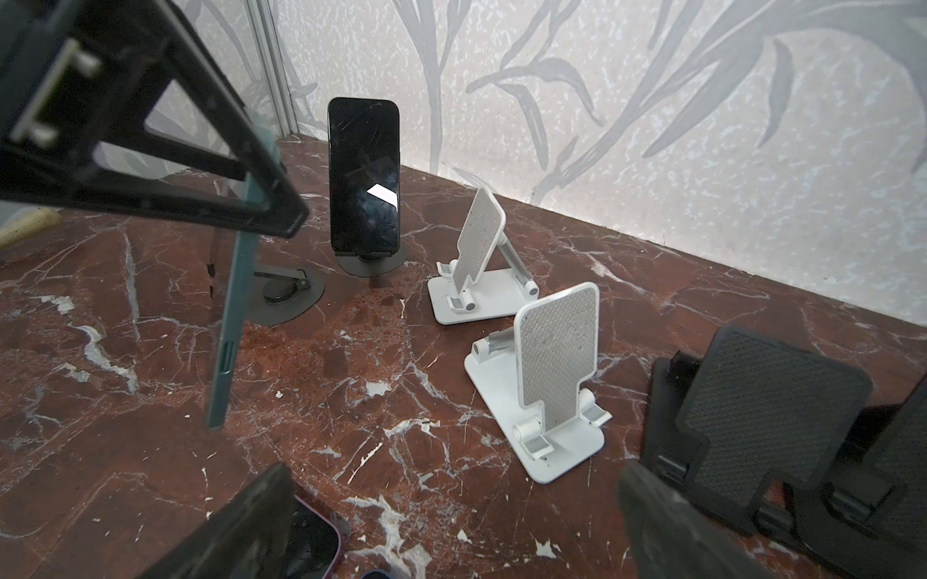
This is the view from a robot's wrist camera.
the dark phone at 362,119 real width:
7.0 centimeters
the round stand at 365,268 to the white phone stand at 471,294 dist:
14.1 centimeters
